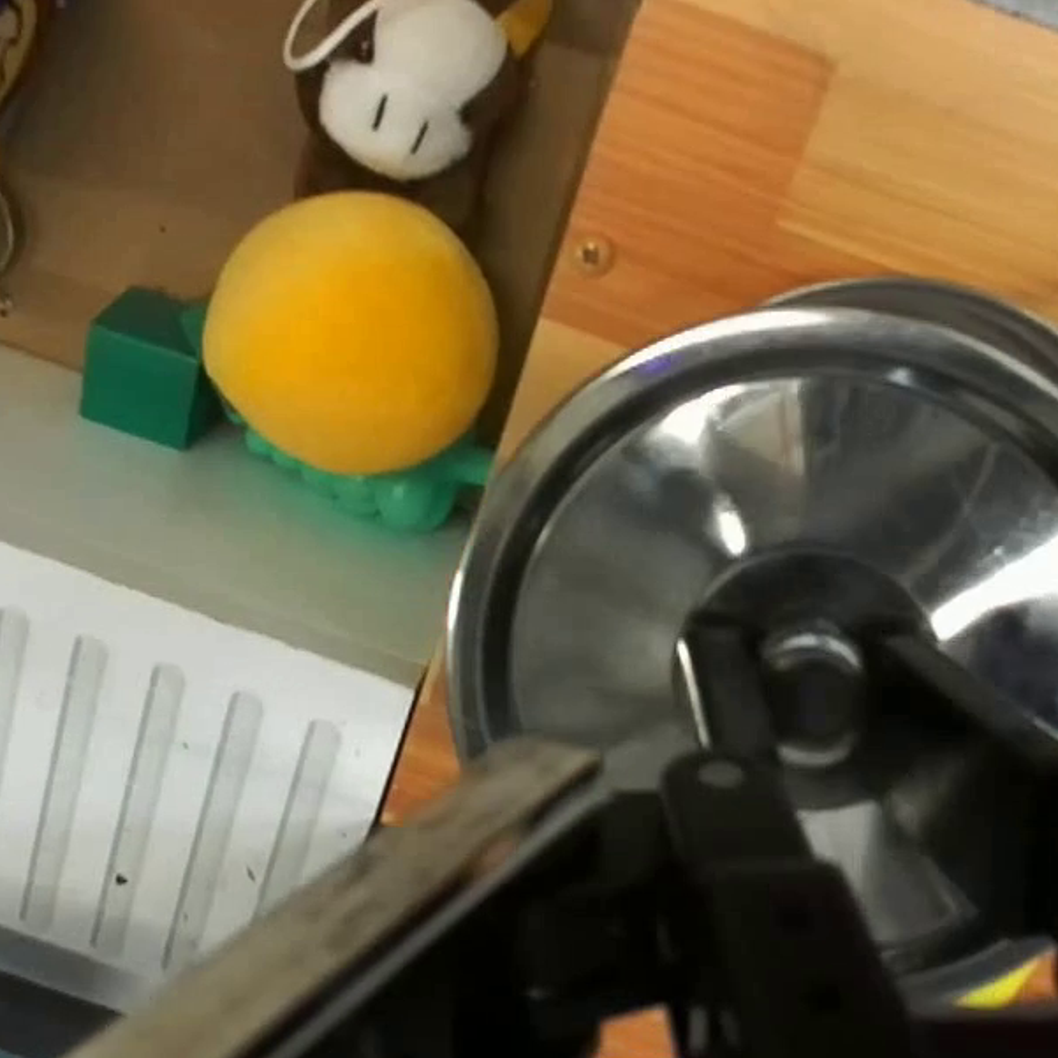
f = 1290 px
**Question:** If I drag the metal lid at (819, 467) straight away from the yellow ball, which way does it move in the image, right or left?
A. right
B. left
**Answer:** A

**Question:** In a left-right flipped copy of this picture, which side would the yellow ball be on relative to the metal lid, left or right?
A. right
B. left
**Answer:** A

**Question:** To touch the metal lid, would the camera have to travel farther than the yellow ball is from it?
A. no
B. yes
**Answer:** A

